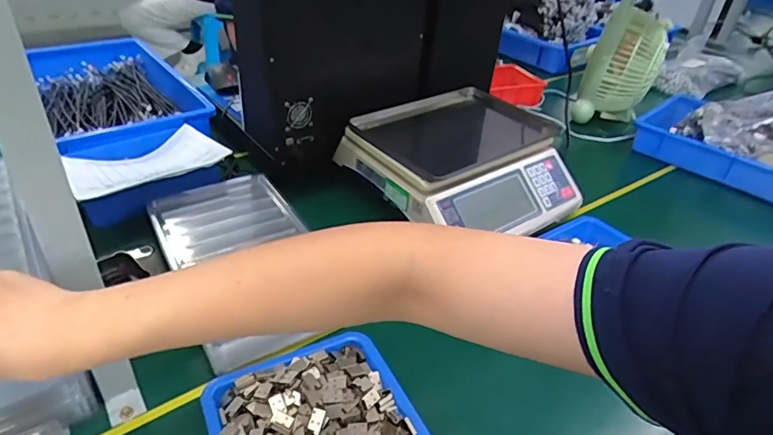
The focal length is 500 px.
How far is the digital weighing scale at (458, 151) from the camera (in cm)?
76.5
